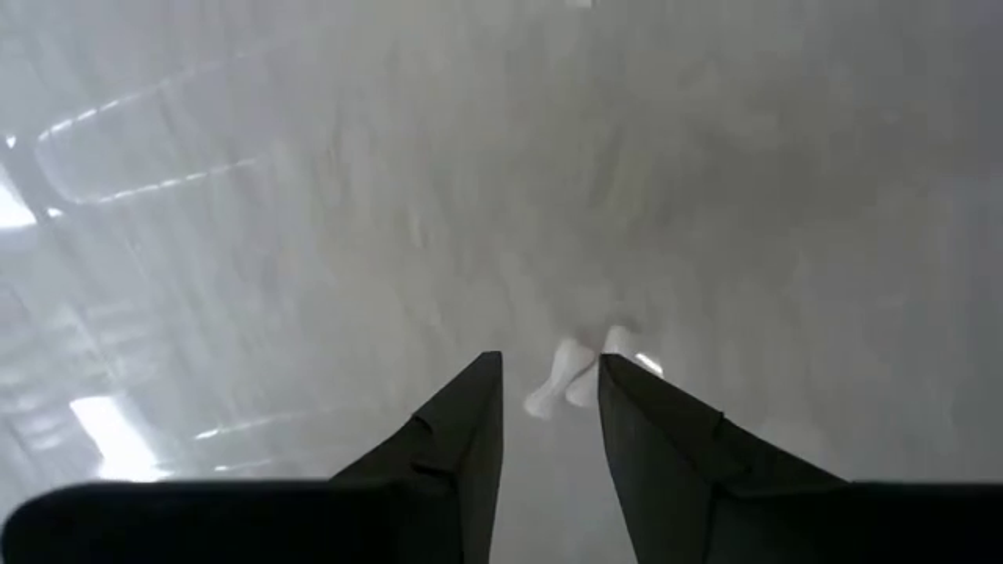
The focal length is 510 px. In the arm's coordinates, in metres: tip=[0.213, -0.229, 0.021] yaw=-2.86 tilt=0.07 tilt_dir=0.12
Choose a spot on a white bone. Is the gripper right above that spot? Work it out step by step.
White bone: pixel (560, 378)
Spot straight below the gripper: (552, 327)
Error right in the picture ~ 0.003 m
Error up in the picture ~ -0.015 m
Picture right, in the arm's axes = (cos(yaw), sin(yaw)) = (cos(-2.86), sin(-2.86)) = (-0.961, -0.278)
Picture up, in the arm's axes = (-sin(yaw), cos(yaw)) = (0.278, -0.961)
Move = error right * picture right + error up * picture up = 0.003 * (-0.961, -0.278) + (-0.015) * (0.278, -0.961) = (-0.007, 0.014) m
Target = tip + move = (0.213, -0.229) + (-0.007, 0.014) = (0.206, -0.215) m
Length of the move = sqrt((-0.007)**2 + 0.014**2) = 0.016 m
Lined up (within 0.02 m)? 0.016 < 0.02, so yes
